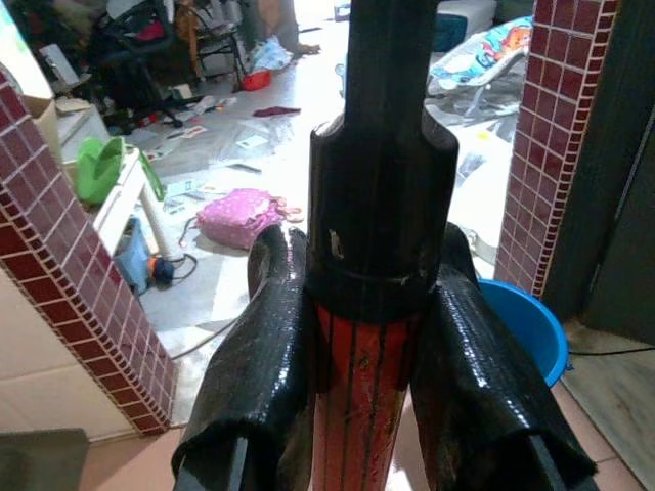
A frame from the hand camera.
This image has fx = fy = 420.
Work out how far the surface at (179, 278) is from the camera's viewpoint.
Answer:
1323 millimetres
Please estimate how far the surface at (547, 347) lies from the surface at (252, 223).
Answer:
902 millimetres
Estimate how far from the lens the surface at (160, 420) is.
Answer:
895 millimetres
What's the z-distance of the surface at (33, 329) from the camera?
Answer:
710 millimetres
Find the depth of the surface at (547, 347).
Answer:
723 millimetres
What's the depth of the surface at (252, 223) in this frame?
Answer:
1324 millimetres
